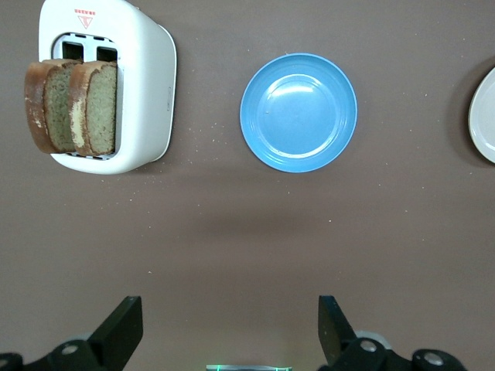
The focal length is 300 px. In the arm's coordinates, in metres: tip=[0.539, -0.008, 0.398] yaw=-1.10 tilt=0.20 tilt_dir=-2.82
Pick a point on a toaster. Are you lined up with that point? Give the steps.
Toaster: at (143, 69)
Going straight down, the gripper lands at: (251, 160)
Gap right in the picture ≈ -0.129 m
Gap up in the picture ≈ 0.146 m
Picture right, in the arm's axes = (cos(yaw), sin(yaw)) = (cos(-1.10), sin(-1.10)) = (0.454, -0.891)
Picture up, in the arm's axes = (-sin(yaw), cos(yaw)) = (0.891, 0.454)
Move = gap right × picture right + gap up × picture up = -0.129 × (0.454, -0.891) + 0.146 × (0.891, 0.454) = (0.072, 0.181) m
Goal = tip + move = (0.539, -0.008) + (0.072, 0.181) = (0.611, 0.173) m
Length of the move = √(0.072² + 0.181²) = 0.195 m
Lined up (within 0.02 m)? 0.195 ≥ 0.02, so no
